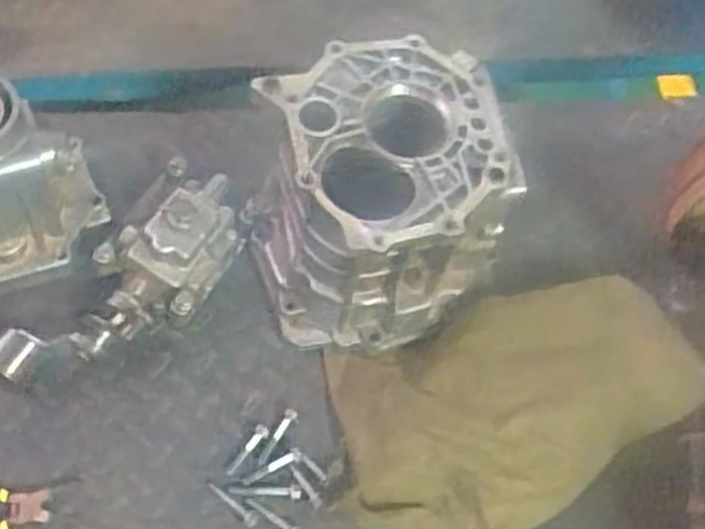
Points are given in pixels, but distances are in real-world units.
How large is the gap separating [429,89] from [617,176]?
270mm

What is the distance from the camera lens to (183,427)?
65.7 centimetres

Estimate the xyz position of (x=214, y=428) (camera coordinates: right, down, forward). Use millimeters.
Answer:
(-113, 134, 658)

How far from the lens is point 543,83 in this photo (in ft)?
2.821

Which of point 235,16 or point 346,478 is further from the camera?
point 235,16

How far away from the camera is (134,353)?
26.72 inches

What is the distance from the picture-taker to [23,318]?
677 mm

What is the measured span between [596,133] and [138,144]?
450 mm

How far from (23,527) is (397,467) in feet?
0.943

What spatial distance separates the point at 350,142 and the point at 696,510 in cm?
39.6

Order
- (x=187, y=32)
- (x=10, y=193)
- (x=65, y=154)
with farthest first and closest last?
(x=187, y=32) → (x=65, y=154) → (x=10, y=193)

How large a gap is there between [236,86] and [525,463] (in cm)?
44.5

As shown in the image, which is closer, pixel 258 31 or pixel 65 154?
pixel 65 154

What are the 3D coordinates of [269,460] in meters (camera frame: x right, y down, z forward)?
(-0.067, 0.157, 0.649)

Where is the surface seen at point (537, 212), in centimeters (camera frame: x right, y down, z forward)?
(17.7, -4.9, 79.4)

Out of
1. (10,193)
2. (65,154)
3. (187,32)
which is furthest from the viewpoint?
(187,32)

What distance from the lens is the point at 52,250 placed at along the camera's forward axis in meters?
0.676

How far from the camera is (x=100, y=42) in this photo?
810 mm

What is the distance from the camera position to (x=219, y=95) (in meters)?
0.802

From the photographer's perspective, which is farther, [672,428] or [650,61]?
[650,61]

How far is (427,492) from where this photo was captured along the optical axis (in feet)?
2.067

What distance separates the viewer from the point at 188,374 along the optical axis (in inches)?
26.72

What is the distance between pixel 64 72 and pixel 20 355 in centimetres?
31.6
